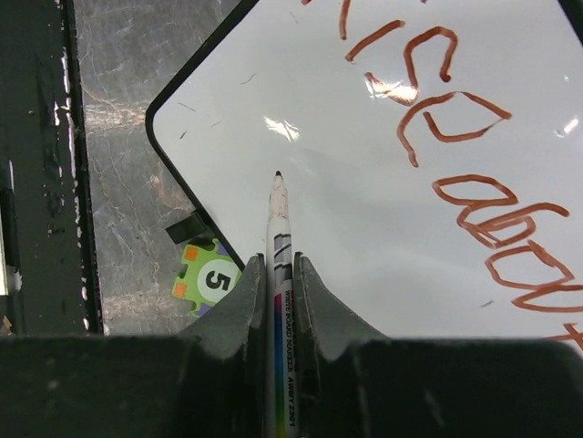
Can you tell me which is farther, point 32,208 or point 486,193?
point 32,208

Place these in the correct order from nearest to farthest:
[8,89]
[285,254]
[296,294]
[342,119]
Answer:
[296,294], [285,254], [342,119], [8,89]

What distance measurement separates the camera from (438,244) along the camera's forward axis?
196mm

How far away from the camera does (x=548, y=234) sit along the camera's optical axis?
0.566ft

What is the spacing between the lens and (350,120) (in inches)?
7.48

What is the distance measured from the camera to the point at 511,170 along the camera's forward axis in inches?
6.64

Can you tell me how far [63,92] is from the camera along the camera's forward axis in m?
0.259

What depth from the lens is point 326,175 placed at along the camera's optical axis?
20.7 cm

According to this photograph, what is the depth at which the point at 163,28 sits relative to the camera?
0.270 m

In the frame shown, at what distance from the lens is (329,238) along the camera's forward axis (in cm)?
22.2

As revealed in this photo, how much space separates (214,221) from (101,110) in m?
0.109

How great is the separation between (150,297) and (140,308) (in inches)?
0.39

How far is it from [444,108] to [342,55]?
0.167 ft

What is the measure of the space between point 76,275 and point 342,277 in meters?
0.178

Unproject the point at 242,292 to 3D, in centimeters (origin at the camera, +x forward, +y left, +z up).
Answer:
(10.2, 1.3, -1.9)

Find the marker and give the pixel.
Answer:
(278,214)

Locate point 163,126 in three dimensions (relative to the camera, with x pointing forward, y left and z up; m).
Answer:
(0.240, 0.078, 0.057)

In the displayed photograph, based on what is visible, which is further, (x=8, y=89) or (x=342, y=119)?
(x=8, y=89)
